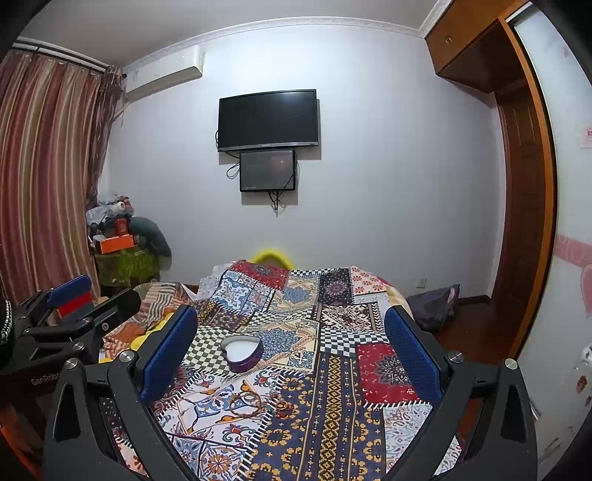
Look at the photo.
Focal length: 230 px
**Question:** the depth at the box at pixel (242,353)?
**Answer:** approx. 0.47 metres

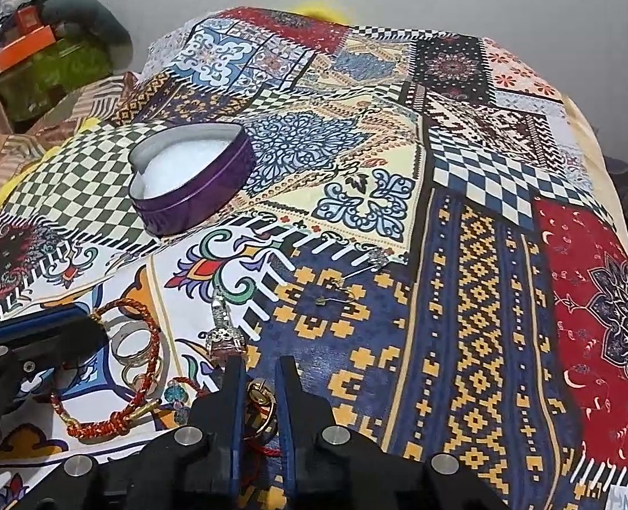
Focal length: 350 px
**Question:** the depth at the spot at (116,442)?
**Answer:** approx. 0.10 metres

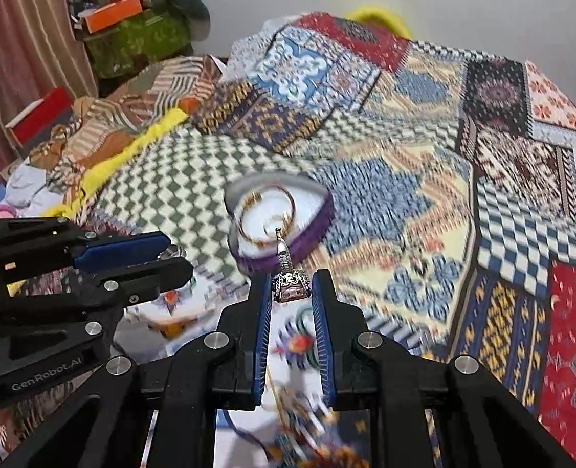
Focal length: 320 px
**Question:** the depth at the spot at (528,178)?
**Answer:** approx. 0.34 metres

